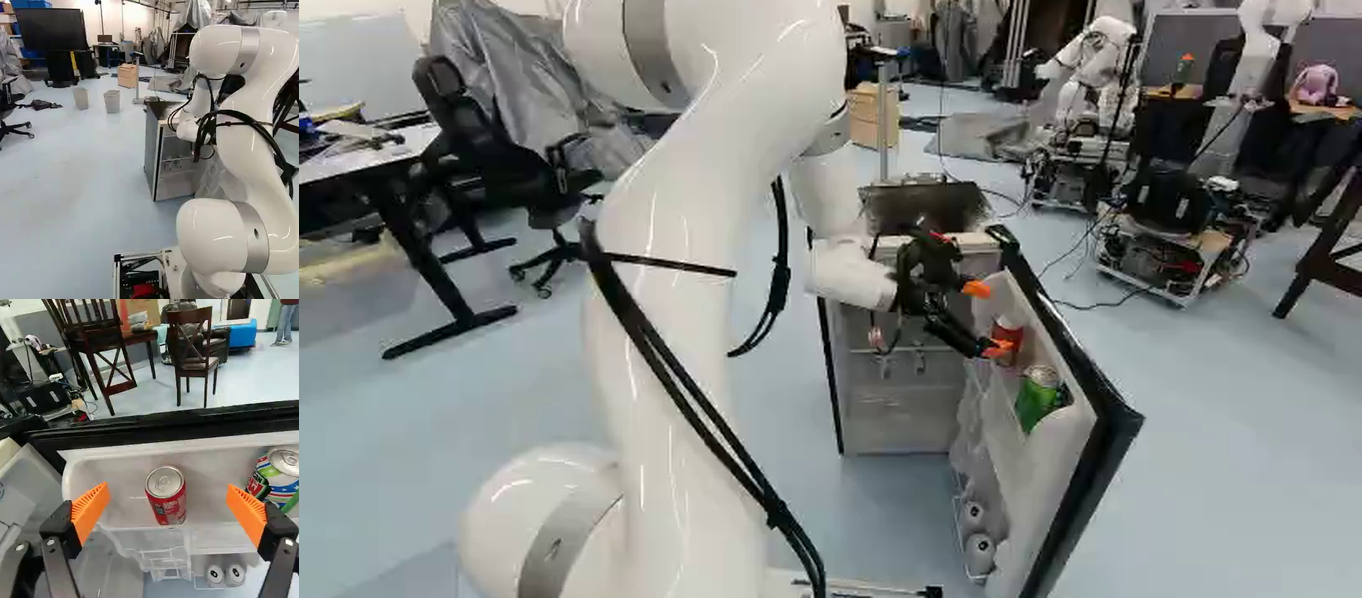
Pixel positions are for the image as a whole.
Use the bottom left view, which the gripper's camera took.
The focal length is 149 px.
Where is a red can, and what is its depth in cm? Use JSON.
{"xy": [167, 496], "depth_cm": 18.5}
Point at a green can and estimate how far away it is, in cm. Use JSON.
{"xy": [281, 476], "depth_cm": 17.4}
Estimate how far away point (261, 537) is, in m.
0.117
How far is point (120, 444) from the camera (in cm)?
20.0
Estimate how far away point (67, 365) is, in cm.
260.9
